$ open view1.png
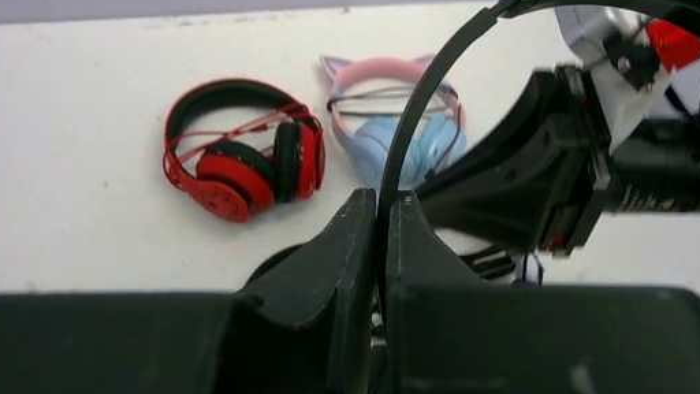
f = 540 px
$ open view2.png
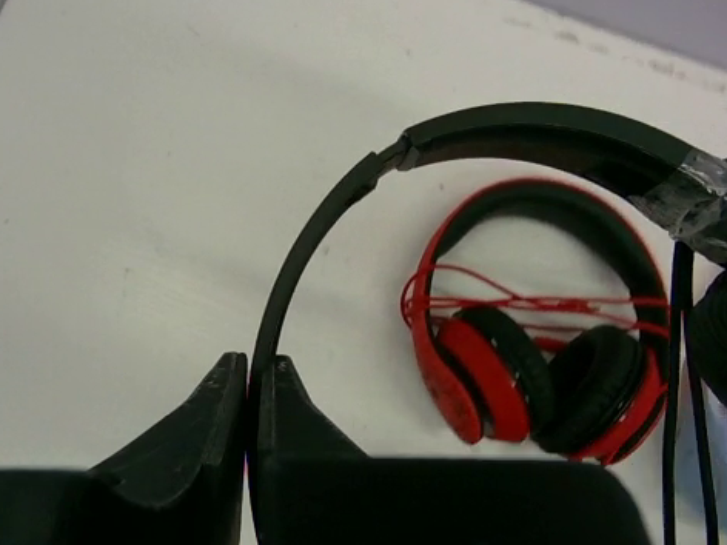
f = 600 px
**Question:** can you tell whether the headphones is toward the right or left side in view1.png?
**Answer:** left

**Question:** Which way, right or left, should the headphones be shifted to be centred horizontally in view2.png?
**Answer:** left

